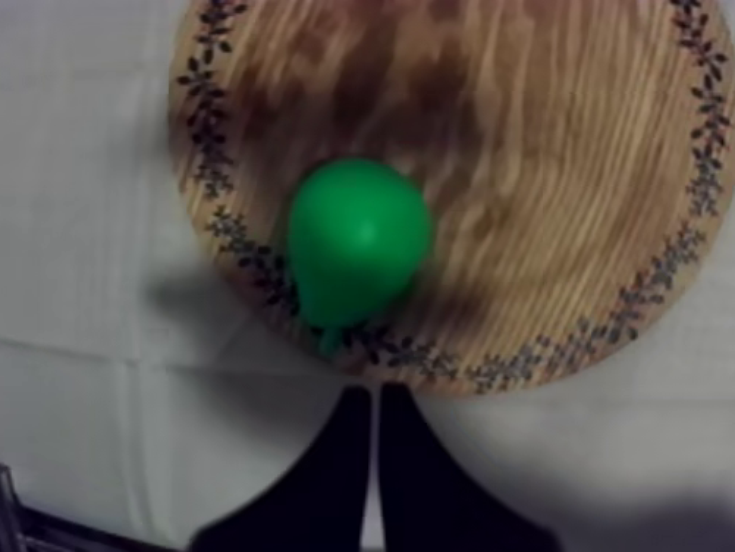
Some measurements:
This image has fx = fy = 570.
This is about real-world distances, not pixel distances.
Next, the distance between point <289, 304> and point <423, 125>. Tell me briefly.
Straight line: 0.11 m.
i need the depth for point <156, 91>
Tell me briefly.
About 0.29 m.
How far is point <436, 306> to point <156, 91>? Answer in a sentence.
It comes to 0.19 m.
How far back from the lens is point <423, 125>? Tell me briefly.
0.28 m or so.
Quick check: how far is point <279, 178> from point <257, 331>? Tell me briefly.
0.08 m
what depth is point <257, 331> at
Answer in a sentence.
Point <257, 331> sits about 0.30 m away.
